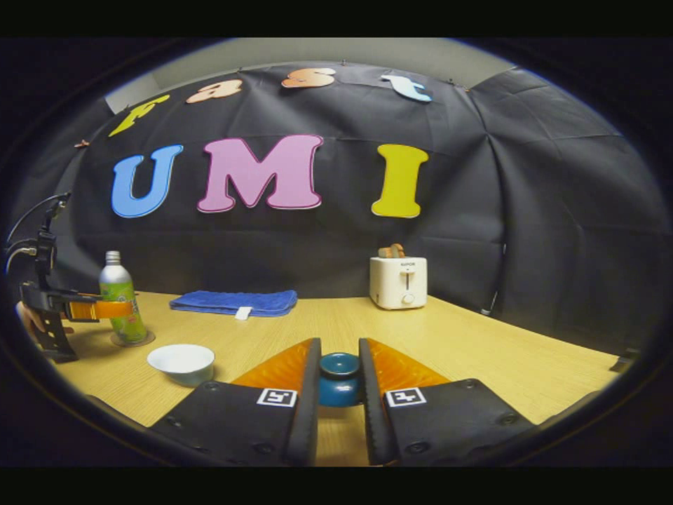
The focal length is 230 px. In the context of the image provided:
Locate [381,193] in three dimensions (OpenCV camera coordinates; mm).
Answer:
(137, -207, 659)

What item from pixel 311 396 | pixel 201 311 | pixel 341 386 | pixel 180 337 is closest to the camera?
pixel 311 396

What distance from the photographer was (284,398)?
65mm

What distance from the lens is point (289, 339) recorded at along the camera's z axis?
0.38 meters

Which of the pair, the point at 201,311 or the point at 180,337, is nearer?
the point at 180,337

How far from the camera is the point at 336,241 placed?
2.265 feet

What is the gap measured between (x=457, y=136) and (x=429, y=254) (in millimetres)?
520

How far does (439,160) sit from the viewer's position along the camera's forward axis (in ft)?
2.10

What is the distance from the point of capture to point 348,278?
2.390 ft

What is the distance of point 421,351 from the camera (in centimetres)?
30.3

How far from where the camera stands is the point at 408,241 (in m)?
0.70

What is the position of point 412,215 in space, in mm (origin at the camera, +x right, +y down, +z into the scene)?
(243, -135, 676)

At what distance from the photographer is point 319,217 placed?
65.9 centimetres

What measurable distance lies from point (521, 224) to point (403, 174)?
46.5cm

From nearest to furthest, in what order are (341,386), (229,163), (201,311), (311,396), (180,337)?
(311,396)
(341,386)
(180,337)
(201,311)
(229,163)

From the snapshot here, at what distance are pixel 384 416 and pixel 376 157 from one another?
0.71m

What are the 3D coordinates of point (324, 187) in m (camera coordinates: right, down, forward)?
(-0.037, -0.219, 0.637)

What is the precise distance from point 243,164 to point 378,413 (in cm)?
70.8

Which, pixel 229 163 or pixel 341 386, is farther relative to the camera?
pixel 229 163

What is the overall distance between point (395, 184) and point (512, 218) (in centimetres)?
45.4

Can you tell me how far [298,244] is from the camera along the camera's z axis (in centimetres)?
67.3

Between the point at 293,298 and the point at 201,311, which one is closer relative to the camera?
the point at 201,311

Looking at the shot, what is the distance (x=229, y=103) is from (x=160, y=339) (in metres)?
0.83
